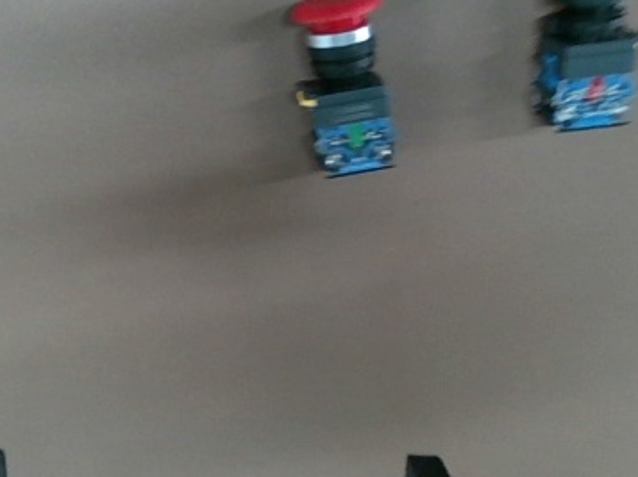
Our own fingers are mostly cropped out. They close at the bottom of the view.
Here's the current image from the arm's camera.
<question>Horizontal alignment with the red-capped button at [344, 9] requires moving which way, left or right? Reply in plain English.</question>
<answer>The side of the gripper that the red-capped button at [344, 9] is on is the right.</answer>
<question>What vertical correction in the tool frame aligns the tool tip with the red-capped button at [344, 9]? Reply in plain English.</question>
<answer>Aligning the fingers with the red-capped button at [344, 9], as seen in the wrist camera, takes a vertical move of 0.133 metres up.</answer>
